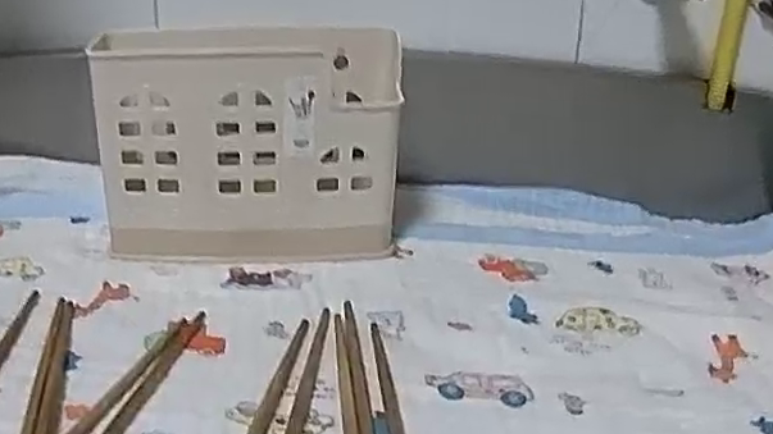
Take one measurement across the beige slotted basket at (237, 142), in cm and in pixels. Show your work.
Real size ≈ 18.9 cm
Edge pixels: (98, 148), (396, 142)
Size in the image = sqrt((396 - 98)^2 + (148 - 142)^2) = 298 px
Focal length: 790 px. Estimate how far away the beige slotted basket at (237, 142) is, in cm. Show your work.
Depth = focal length * real size / size in the image = 790 * 18.9 / 298 = 50.1 cm
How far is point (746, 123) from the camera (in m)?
0.557
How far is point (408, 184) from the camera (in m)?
0.606
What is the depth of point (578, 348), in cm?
43.2
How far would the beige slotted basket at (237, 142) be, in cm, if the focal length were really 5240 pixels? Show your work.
Depth = focal length * real size / size in the image = 5240 * 18.9 / 298 = 332.3 cm
